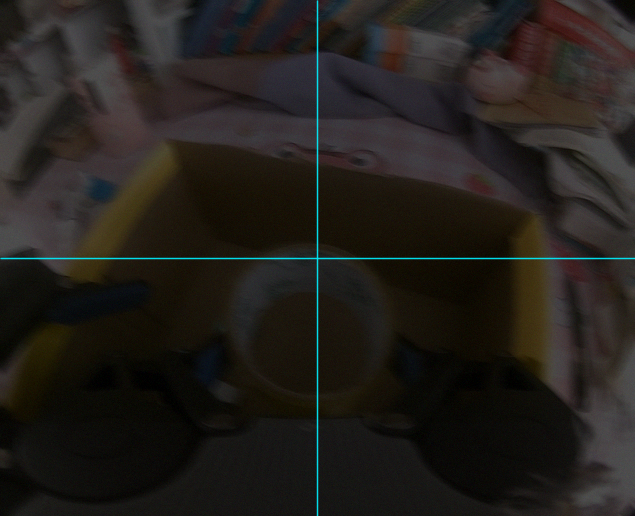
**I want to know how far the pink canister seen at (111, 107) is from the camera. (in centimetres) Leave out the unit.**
31.4

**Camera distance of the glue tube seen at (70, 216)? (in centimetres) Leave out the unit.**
28.3

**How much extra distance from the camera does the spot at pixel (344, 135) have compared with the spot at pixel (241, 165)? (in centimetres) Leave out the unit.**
17.7

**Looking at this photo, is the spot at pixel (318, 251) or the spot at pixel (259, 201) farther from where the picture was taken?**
spot at pixel (259, 201)

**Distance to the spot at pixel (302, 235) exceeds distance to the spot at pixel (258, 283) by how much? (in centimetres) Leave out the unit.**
7.4

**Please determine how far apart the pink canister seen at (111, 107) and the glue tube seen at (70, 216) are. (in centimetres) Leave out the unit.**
17.1

